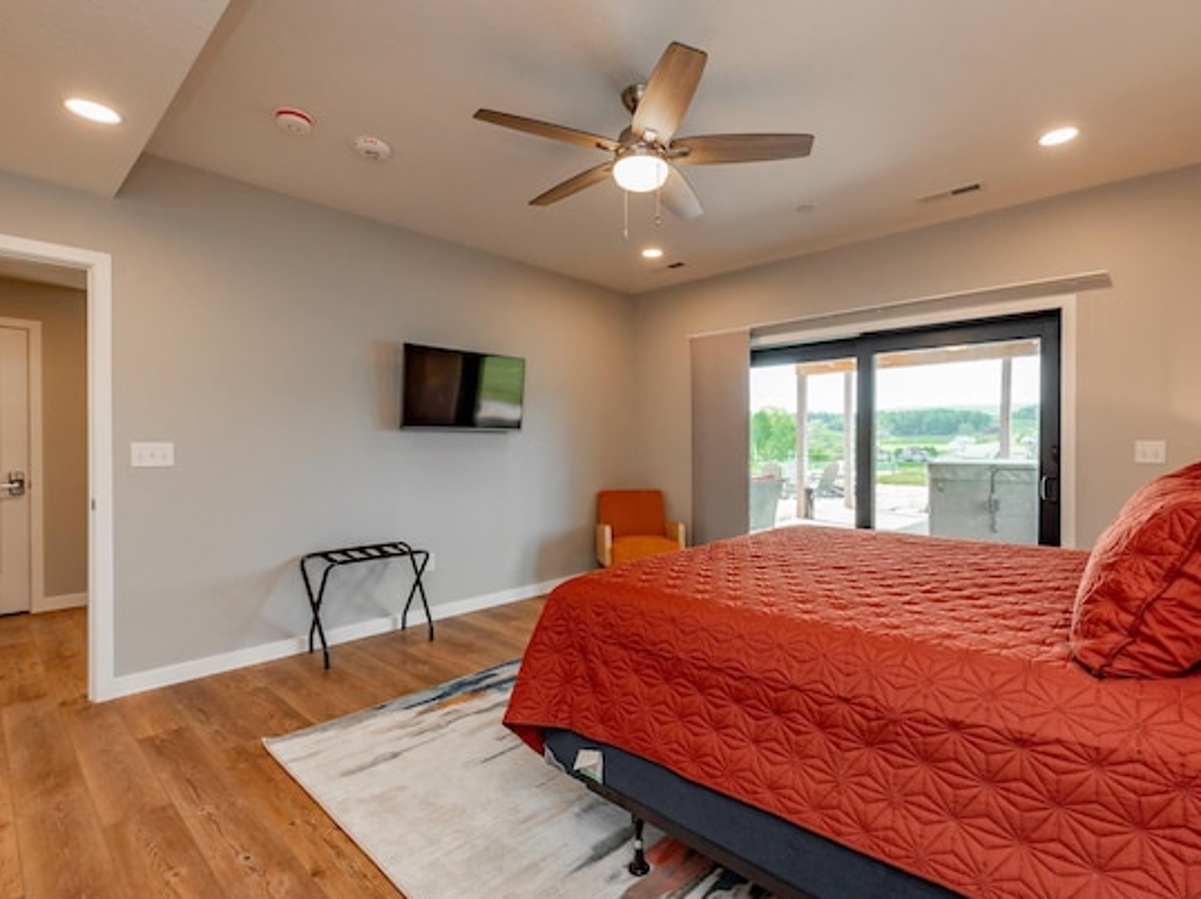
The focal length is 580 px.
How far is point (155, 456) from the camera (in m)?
3.053
